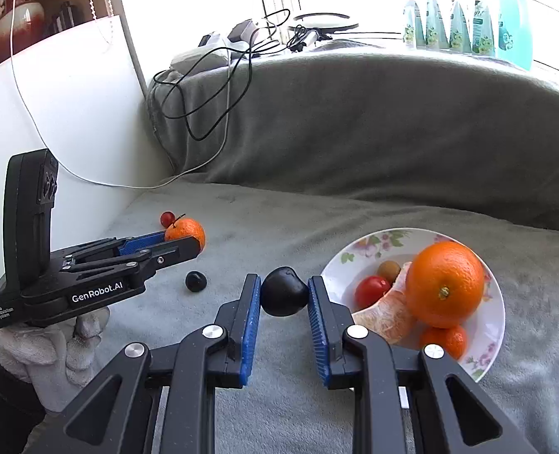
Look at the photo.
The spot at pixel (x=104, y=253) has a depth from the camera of 188 millimeters.
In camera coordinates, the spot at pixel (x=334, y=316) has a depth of 91 millimeters.
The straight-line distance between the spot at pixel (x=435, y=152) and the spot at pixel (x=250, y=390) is 338 millimeters.
